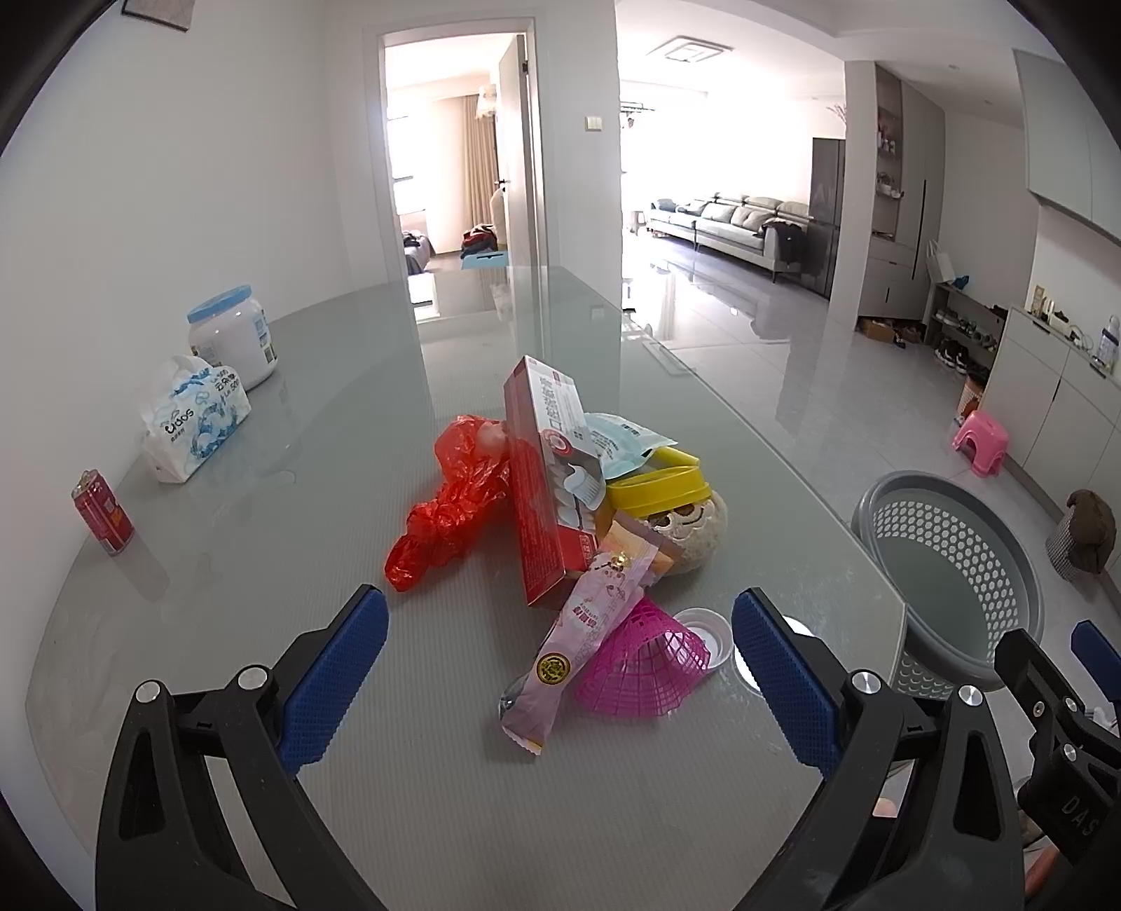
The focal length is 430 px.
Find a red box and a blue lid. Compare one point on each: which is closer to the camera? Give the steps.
Red box: pixel (551, 441), depth: about 27.7 cm
Blue lid: pixel (235, 296), depth: about 48.6 cm
Comparison: 27.7 < 48.6
Closer: red box
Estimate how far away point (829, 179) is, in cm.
284.2
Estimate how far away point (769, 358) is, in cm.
233.9
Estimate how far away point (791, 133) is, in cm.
317.9
